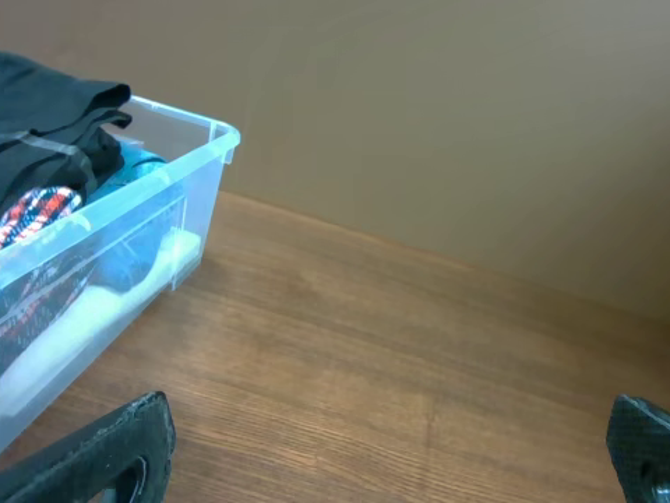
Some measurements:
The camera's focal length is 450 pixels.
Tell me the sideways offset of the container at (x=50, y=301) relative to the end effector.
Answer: 0.190 m left.
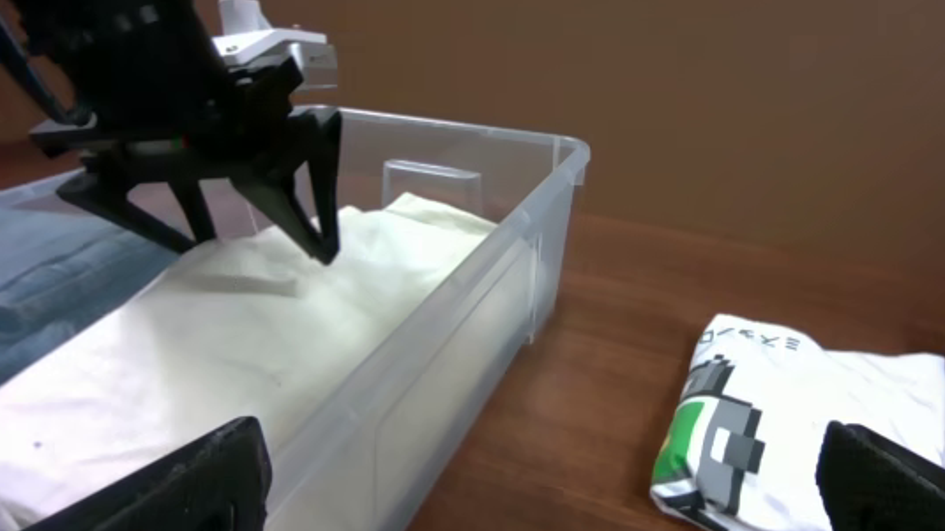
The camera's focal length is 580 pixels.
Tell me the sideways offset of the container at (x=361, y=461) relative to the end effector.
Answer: 0.074 m left.
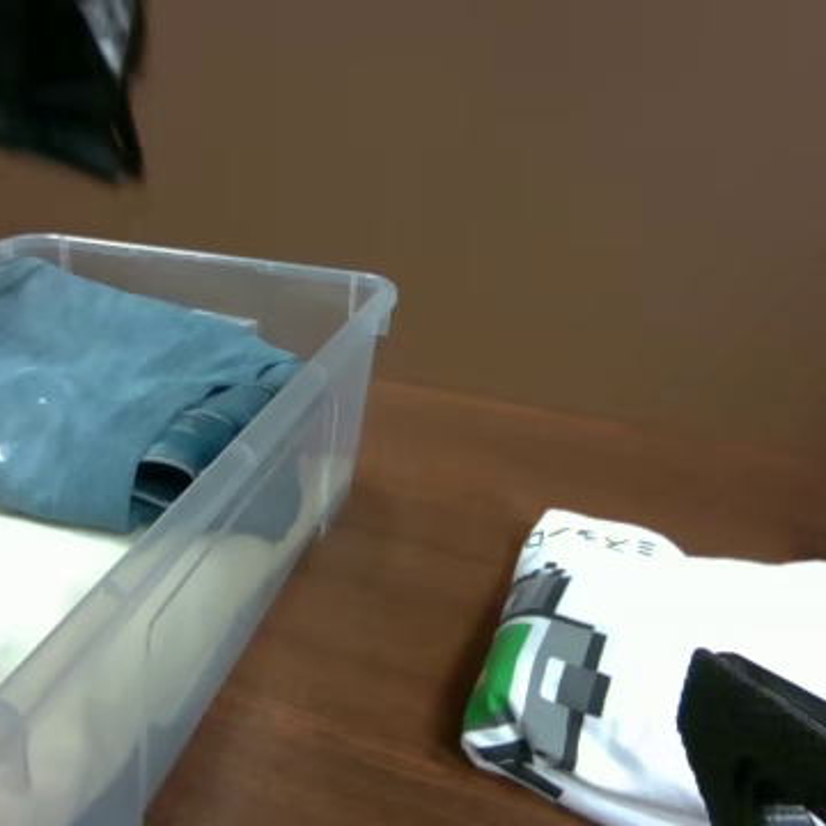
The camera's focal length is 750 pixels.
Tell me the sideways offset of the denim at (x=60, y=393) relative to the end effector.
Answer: 0.154 m left.
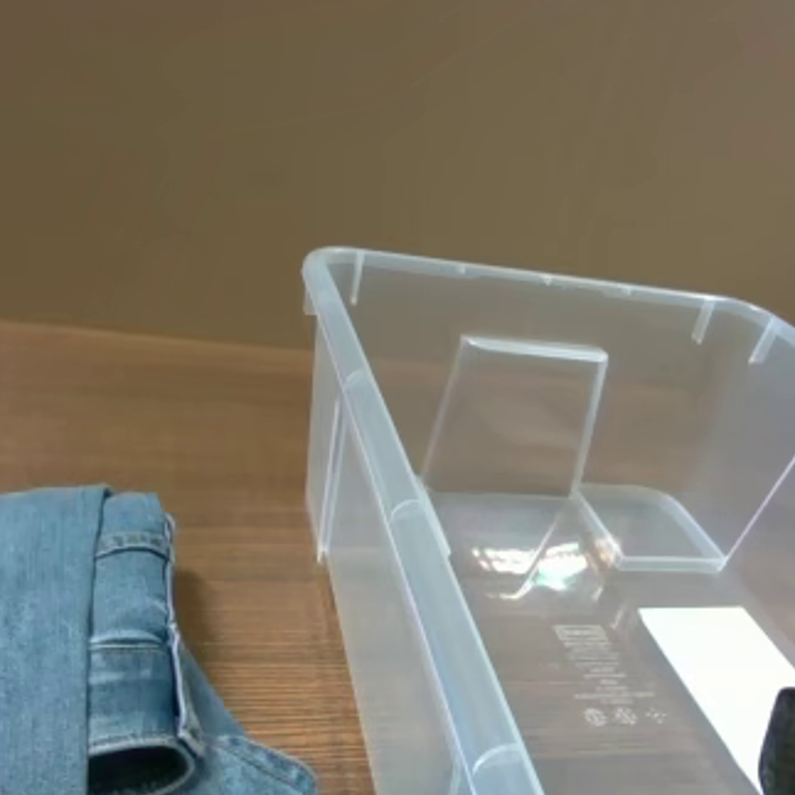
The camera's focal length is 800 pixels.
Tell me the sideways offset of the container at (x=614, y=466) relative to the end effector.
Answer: 0.142 m right.
